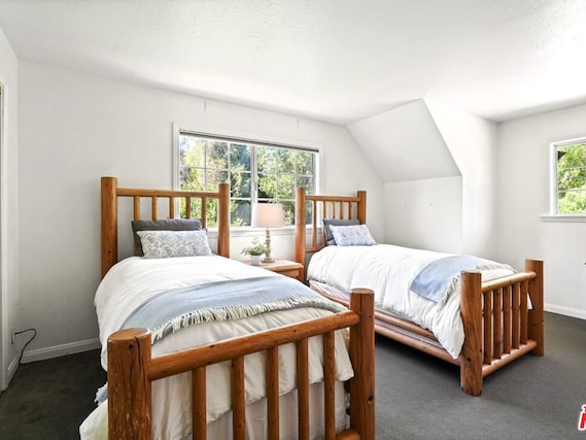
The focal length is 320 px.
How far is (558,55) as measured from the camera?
7.74ft

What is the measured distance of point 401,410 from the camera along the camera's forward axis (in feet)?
6.08

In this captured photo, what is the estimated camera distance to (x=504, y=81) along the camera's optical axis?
287 centimetres

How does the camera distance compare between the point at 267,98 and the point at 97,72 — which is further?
the point at 267,98

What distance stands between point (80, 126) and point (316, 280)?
105 inches

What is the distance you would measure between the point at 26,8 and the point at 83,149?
3.52ft

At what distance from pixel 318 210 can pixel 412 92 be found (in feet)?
5.67

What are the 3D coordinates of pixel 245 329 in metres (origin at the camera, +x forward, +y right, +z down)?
(1.21, -0.18, 0.41)

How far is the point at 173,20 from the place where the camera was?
2.00 metres

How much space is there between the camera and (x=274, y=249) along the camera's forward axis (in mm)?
3802

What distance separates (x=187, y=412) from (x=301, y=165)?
3333mm

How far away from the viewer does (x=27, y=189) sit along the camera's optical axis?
2549 mm

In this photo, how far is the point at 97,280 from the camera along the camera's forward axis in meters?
2.81

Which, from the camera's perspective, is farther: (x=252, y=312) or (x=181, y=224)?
(x=181, y=224)

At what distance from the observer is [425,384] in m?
2.12

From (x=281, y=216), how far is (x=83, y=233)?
69.8 inches

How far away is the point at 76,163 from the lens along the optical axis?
273 centimetres

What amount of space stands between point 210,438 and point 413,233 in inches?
148

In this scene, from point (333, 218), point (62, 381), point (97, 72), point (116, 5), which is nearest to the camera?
point (116, 5)

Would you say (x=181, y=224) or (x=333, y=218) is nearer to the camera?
(x=181, y=224)

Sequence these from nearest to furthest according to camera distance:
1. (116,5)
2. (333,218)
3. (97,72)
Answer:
(116,5) < (97,72) < (333,218)

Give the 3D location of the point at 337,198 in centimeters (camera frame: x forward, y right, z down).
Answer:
(407, 57, -28)

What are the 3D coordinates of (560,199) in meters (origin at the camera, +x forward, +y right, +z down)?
(3.67, 3.11, -0.24)
